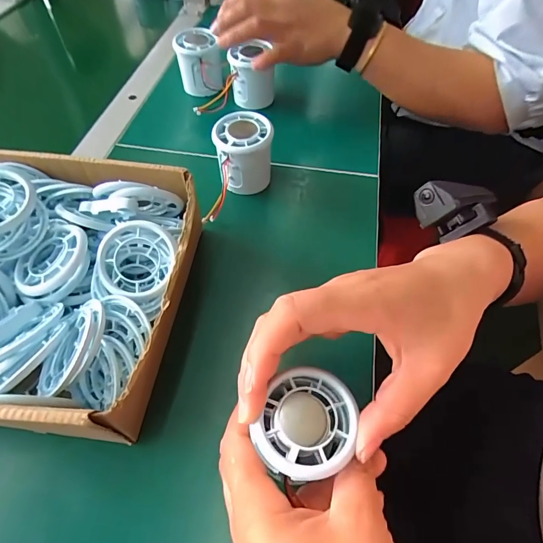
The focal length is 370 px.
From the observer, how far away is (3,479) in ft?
0.79

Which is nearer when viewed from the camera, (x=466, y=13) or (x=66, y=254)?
(x=66, y=254)

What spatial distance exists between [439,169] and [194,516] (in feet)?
2.11

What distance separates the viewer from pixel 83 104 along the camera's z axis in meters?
0.91

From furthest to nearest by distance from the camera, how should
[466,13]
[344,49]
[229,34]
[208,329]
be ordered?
1. [466,13]
2. [344,49]
3. [229,34]
4. [208,329]

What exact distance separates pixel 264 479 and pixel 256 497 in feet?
0.03

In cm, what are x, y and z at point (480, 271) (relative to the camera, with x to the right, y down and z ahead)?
(12.7, 0.0, 22.5)

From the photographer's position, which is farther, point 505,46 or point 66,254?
point 505,46

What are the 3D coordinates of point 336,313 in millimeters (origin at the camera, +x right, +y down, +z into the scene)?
(32, 20, 181)

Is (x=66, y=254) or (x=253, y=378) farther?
(x=66, y=254)

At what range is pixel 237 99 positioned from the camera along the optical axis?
46.3 cm

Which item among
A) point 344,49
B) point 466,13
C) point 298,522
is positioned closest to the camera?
point 298,522

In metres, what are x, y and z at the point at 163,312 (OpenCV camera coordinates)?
(-0.066, 0.025, 0.226)

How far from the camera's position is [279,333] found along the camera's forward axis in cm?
17.6

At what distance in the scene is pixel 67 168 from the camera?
0.997 ft

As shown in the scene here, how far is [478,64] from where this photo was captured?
1.410 feet

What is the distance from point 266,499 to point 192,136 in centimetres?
40.1

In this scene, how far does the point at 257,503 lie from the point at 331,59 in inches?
17.45

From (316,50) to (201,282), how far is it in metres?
0.29

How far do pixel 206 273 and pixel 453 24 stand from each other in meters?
0.56

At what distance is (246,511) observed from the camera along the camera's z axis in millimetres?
172

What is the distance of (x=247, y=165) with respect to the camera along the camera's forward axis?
348 mm

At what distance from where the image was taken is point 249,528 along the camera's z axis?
16.6cm
